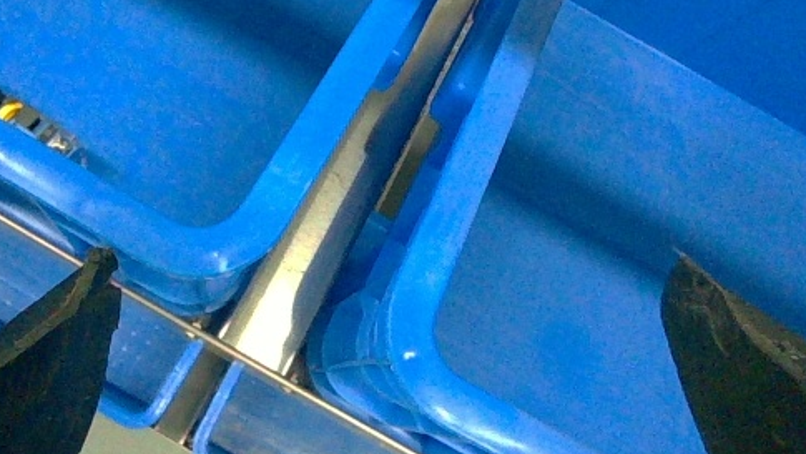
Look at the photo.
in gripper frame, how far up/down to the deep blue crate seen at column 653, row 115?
The up/down move of the end effector in its own frame that lines it up with the deep blue crate seen at column 653, row 115 is 145 mm down.

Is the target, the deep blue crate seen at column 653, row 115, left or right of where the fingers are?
With the gripper as reference, the deep blue crate seen at column 653, row 115 sits to the right.

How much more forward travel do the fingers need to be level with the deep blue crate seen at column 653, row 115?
Projected onto the approach axis, the distance from the fingertips to the deep blue crate seen at column 653, row 115 comes to 328 mm.

